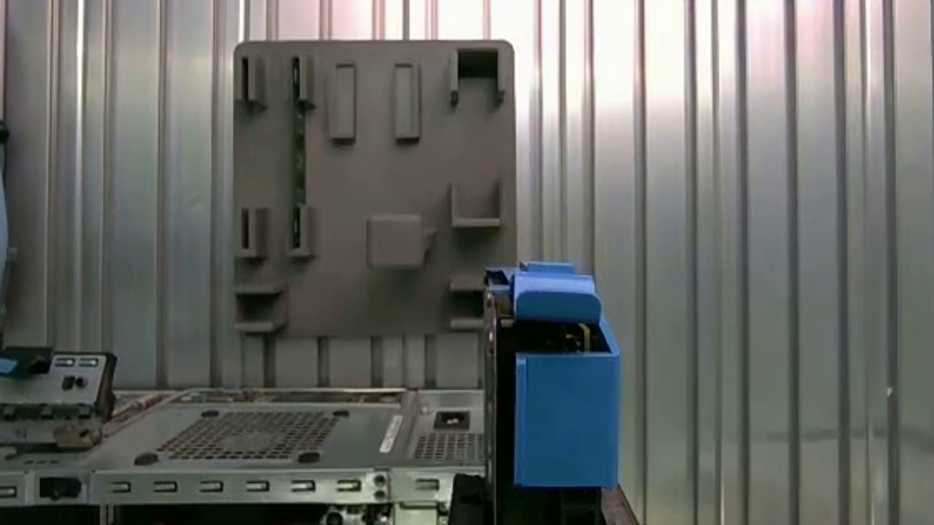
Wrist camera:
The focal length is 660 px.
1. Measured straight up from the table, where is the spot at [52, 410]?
126 mm.
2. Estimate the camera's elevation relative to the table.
495 mm.
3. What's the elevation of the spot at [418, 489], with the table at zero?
172 mm.
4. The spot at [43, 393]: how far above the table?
134 mm.
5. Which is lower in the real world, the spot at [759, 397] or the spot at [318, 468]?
The spot at [759, 397].
